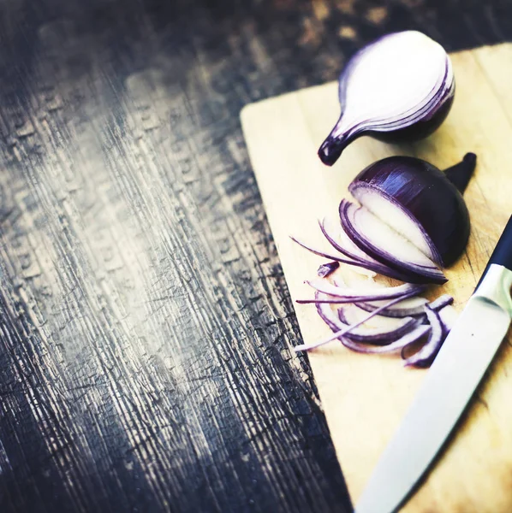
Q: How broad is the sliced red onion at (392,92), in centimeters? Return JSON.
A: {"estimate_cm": 6.1}
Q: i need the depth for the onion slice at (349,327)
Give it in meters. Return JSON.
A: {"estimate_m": 0.421}
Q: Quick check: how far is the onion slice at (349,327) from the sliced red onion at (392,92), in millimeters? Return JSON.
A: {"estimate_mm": 136}
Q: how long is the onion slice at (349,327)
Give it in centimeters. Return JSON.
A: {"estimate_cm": 7.4}
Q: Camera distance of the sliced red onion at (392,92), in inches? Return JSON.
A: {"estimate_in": 17.3}
